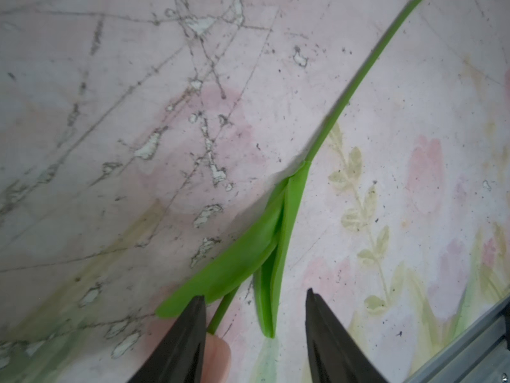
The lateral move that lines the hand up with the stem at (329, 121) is 0.051 meters right.
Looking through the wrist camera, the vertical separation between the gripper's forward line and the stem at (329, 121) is 0.058 meters up.
